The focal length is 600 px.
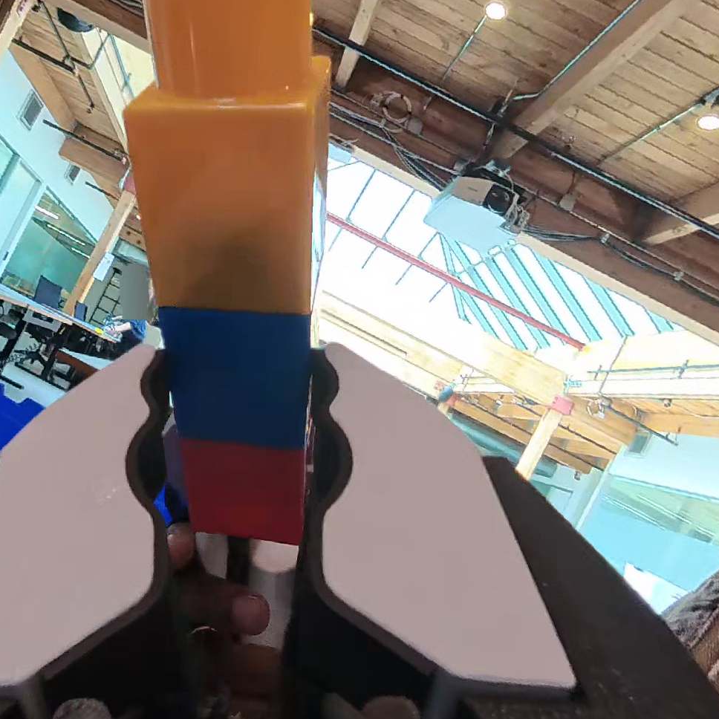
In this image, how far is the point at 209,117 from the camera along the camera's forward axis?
0.10 metres

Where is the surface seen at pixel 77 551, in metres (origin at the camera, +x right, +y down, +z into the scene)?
(-0.037, 0.025, 0.070)

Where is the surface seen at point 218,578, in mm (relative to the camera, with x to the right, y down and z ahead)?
(-50, 78, 201)

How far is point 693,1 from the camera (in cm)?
299.7

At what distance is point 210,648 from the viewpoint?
195 millimetres

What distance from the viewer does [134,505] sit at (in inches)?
3.09

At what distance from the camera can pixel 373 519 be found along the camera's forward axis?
83mm

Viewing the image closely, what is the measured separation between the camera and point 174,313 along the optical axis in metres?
0.12

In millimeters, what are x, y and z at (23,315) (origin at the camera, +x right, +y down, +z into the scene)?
(-2611, -332, 4233)

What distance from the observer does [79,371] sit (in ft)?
5.76

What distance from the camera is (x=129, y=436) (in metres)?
0.09

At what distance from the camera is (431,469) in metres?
0.09
